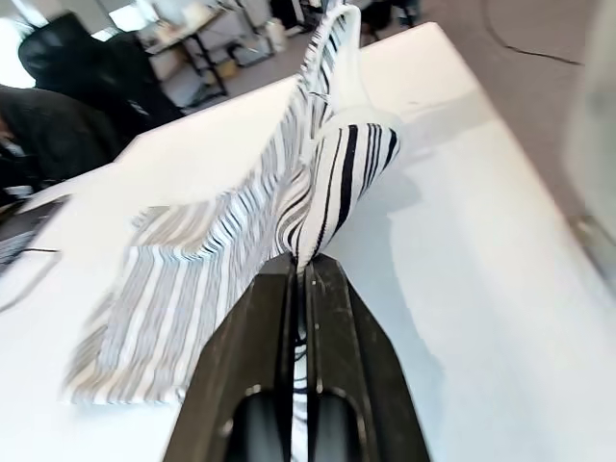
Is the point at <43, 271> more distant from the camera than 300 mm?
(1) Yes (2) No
1
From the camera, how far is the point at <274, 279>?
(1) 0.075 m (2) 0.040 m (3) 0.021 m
1
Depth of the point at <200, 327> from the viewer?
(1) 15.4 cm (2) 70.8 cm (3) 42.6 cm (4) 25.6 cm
4
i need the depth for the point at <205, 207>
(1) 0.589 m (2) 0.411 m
2
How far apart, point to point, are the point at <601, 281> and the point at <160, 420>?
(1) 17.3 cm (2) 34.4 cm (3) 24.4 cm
2
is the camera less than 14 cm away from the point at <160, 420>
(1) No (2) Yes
1
